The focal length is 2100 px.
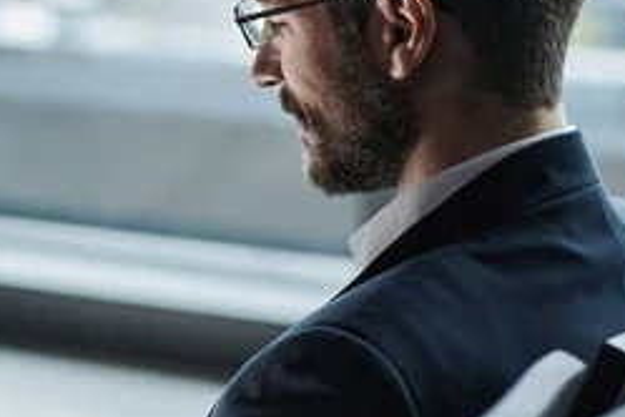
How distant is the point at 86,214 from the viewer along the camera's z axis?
4.33 meters

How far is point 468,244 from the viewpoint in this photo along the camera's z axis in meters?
1.44

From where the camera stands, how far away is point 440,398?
4.33ft

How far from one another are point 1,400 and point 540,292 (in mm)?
2347

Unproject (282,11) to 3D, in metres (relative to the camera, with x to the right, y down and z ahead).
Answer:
(-0.02, -0.15, 1.64)

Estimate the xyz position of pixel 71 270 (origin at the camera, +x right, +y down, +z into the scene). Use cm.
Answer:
(-47, 12, 406)

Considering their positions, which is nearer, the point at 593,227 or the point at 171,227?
the point at 593,227

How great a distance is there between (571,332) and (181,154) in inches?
124

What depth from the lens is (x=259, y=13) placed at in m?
1.68

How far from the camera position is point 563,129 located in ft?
5.11

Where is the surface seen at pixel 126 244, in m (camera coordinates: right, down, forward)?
(-0.37, 0.07, 4.23)

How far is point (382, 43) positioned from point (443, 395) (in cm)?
36

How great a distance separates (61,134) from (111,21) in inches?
11.5

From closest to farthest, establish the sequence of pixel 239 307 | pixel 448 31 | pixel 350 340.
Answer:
pixel 350 340, pixel 448 31, pixel 239 307

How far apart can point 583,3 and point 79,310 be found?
2395 millimetres

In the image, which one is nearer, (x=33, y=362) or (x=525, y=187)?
(x=525, y=187)

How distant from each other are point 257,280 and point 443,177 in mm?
2454

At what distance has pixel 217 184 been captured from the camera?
445 cm

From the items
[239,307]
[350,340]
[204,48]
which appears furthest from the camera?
[204,48]

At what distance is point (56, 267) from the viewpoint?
4.08 metres

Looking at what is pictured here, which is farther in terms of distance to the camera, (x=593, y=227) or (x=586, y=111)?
(x=586, y=111)

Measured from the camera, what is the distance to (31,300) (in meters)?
3.97

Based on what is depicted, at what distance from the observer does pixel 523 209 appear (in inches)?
58.6
